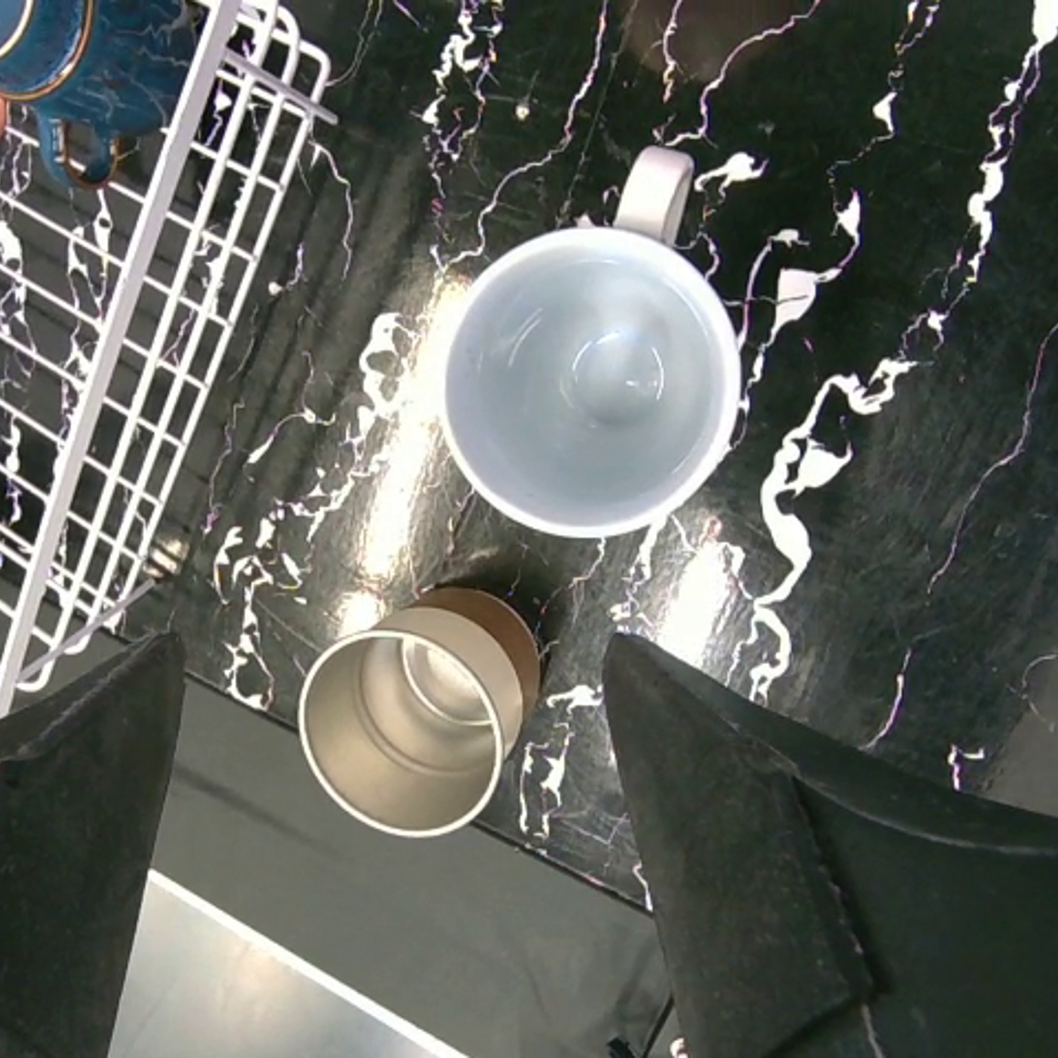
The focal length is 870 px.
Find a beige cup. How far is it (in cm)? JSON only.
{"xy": [415, 704], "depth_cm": 37.4}
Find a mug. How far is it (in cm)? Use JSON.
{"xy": [591, 380], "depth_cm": 31.5}
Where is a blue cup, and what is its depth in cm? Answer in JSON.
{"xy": [100, 65], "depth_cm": 30.5}
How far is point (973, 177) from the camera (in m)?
0.276
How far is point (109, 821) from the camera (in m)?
0.111
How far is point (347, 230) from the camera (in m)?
0.360
